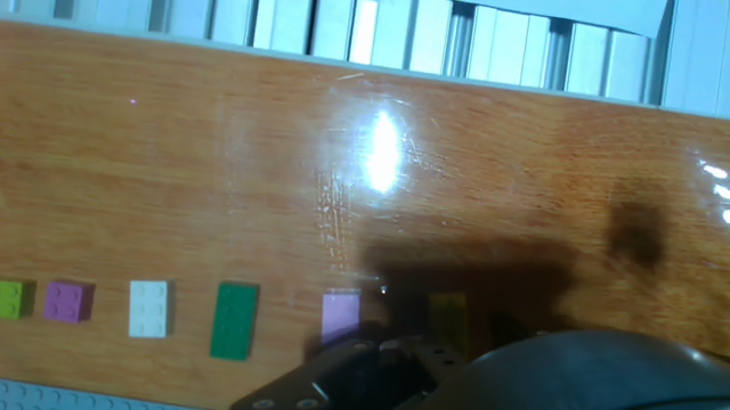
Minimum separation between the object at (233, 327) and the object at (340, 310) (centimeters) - 2.9 centimeters
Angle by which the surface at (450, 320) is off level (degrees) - 1°
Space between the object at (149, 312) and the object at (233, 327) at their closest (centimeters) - 1.9 centimeters
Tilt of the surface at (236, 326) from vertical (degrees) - 89°
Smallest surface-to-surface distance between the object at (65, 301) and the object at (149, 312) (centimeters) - 2.1 centimeters
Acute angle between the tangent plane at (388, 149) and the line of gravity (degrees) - 90°
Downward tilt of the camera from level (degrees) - 88°
